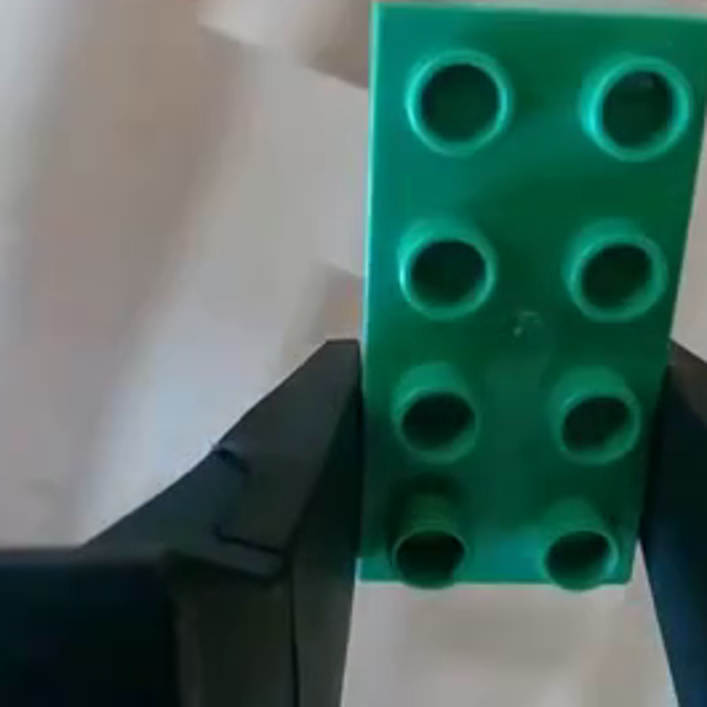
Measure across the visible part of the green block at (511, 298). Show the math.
Physical size ≈ 3.0 cm
Opposite edges: (367, 290), (673, 307)
Size in pixels = √((673 − 367)² + (307 − 290)²) = 306 px
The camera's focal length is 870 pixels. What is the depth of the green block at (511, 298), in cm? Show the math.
Distance = focal length × physical size ÷ size in pixels = 870 × 3.0 ÷ 306 = 8.5 cm
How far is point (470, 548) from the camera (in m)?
0.089
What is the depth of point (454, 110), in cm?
7.9
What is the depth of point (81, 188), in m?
0.187
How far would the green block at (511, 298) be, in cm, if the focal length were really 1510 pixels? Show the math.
Distance = focal length × physical size ÷ size in pixels = 1510 × 3.0 ÷ 306 = 14.8 cm
